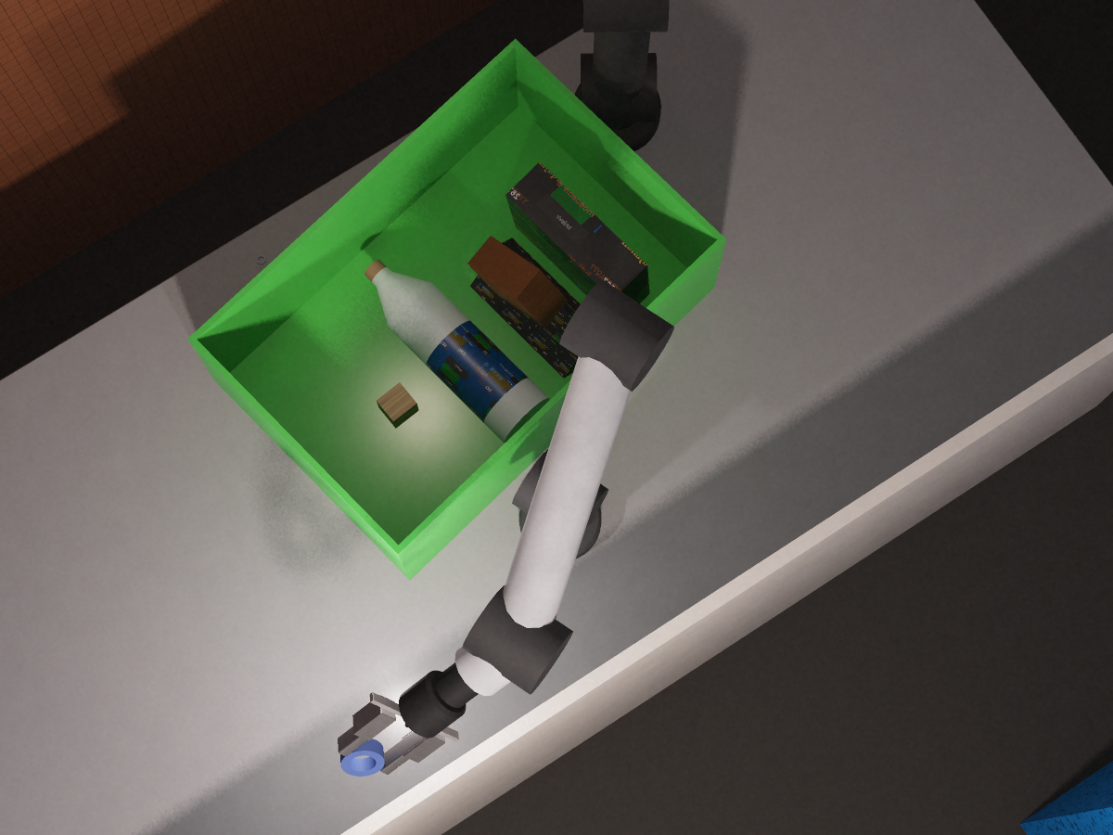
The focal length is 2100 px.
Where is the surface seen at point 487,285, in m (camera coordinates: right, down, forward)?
(-0.097, -0.186, 2.949)

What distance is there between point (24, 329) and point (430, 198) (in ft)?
3.210

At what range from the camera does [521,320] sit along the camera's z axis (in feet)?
9.643

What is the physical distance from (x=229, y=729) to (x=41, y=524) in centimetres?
39.2

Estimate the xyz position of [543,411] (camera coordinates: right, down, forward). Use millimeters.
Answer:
(-16, -8, 2726)

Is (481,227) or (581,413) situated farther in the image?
(481,227)

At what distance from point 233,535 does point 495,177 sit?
24.99 inches

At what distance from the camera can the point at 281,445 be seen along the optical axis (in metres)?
2.884

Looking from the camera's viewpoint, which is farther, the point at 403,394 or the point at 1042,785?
the point at 1042,785

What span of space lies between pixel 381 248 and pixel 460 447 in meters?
0.314

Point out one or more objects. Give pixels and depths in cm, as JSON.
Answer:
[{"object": "block", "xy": [397, 404], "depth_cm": 290.6}]

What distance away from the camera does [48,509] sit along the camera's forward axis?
9.582 feet

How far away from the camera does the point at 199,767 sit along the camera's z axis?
2.840 m

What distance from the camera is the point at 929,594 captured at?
353.2 cm

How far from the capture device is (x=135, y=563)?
2903 millimetres

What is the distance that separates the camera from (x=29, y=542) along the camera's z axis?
2910 mm

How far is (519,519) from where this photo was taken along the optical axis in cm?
288.4

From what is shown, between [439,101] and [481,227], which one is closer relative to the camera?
[481,227]
